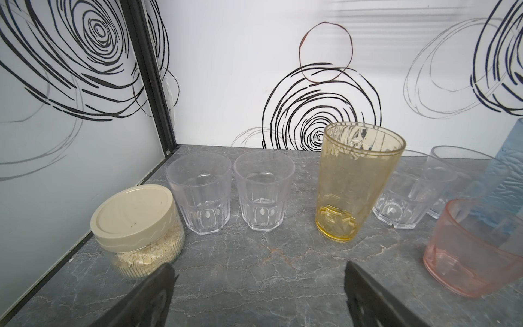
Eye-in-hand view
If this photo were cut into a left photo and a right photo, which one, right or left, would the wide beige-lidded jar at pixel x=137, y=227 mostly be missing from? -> Right
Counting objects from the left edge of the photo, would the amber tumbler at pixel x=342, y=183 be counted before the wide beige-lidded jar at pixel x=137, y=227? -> No
